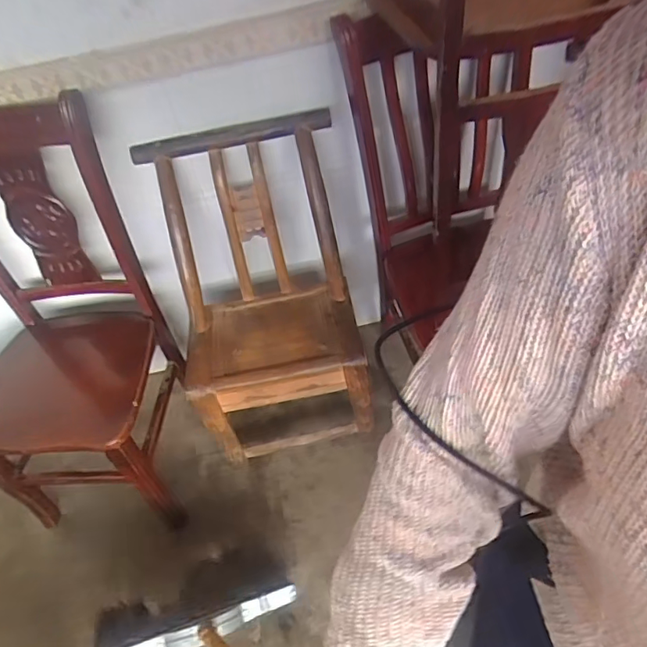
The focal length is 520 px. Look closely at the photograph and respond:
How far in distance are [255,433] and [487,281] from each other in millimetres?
1322

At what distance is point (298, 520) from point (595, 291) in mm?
1236

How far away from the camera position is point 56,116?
1.055m

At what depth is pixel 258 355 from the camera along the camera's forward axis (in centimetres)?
125.0

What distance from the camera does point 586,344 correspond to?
23.5cm

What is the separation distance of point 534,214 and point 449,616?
0.271 m

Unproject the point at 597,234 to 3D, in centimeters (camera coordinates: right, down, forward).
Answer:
(11.1, -3.6, 21.1)

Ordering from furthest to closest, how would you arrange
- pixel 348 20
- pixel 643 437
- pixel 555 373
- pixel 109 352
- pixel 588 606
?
1. pixel 109 352
2. pixel 348 20
3. pixel 588 606
4. pixel 555 373
5. pixel 643 437

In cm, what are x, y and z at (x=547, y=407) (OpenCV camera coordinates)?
(12.0, 4.5, 28.1)

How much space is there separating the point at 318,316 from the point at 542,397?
1.025 m

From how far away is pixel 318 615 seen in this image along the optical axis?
117.7 cm

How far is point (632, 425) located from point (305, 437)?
47.60 inches

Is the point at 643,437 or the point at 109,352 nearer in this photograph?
the point at 643,437

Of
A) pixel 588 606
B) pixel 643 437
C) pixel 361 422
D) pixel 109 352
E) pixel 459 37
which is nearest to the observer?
pixel 643 437

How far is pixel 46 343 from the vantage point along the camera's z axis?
55.15 inches

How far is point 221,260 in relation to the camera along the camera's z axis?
1498 millimetres

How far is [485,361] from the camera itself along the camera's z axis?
0.942 feet

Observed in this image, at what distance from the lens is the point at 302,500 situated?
1.355 m

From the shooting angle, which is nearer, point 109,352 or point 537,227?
point 537,227

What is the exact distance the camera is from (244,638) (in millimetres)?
1155

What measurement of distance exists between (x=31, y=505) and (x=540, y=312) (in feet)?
4.821

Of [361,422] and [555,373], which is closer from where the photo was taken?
[555,373]

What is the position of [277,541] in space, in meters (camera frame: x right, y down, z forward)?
(-0.115, 0.540, 1.295)
